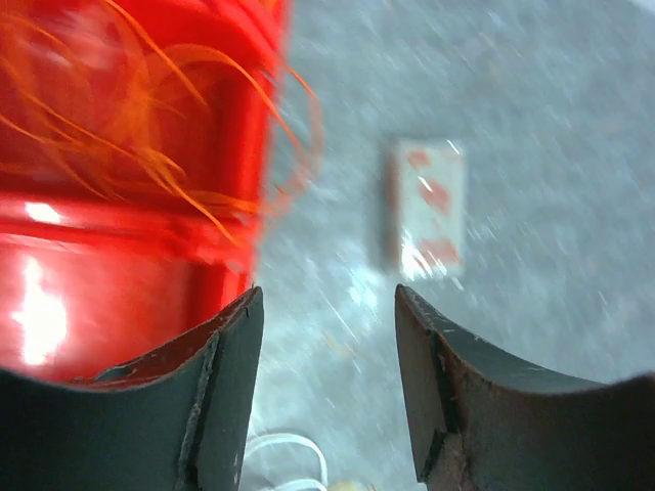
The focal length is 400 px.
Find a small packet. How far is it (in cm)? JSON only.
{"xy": [430, 210], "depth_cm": 33.6}
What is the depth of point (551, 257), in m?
0.462
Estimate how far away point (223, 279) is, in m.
0.247
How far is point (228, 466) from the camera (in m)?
0.099
